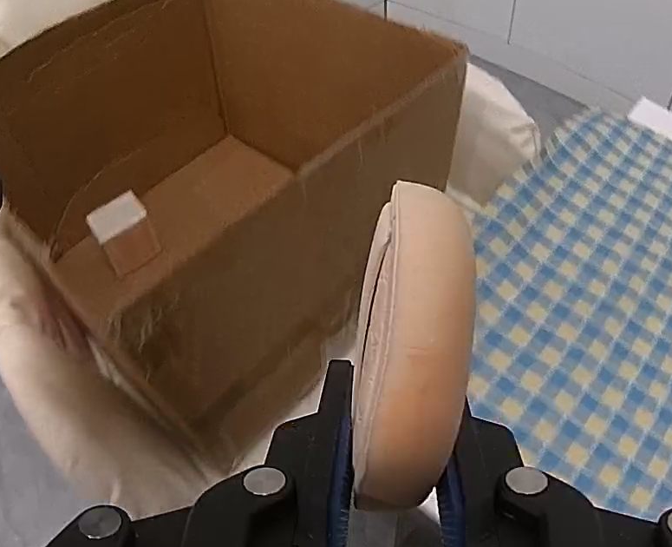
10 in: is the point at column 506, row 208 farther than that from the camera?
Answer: yes
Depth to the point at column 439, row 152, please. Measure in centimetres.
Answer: about 36.1 cm
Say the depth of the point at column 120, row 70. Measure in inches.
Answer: about 17.9 in
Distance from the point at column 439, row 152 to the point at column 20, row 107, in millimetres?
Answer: about 358 mm
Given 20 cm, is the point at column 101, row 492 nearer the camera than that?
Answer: no
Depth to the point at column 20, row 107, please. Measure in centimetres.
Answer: about 39.4 cm
